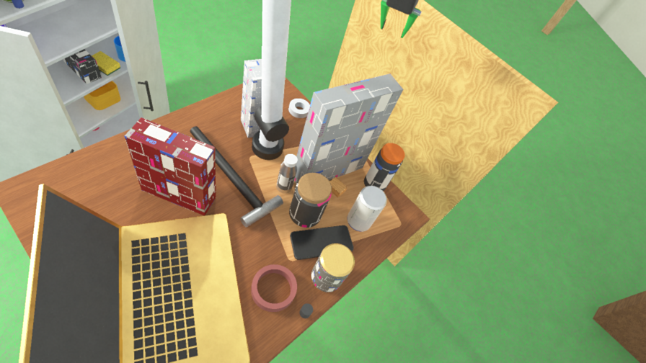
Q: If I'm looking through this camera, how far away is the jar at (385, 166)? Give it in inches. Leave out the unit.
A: 37.6
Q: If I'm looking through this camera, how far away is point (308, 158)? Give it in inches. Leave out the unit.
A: 35.8
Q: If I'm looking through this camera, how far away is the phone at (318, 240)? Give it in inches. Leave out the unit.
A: 36.7
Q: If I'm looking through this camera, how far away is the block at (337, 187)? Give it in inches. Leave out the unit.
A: 40.0
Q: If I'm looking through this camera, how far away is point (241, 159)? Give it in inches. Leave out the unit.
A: 40.4
